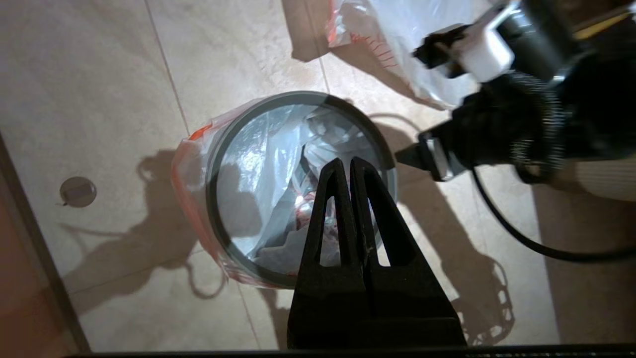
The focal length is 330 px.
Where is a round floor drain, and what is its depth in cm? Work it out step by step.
Position in the image: (78, 191)
Endpoints: (78, 176), (78, 207)
Size in pixels = 207 - 176 = 31 px
Actual size: about 6.0 cm
Distance from the camera = focal length * actual size / size in pixels = 330 * 6.0 / 31 = 63.9 cm
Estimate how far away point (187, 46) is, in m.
0.65
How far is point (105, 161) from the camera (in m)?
0.63
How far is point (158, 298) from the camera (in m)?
0.66
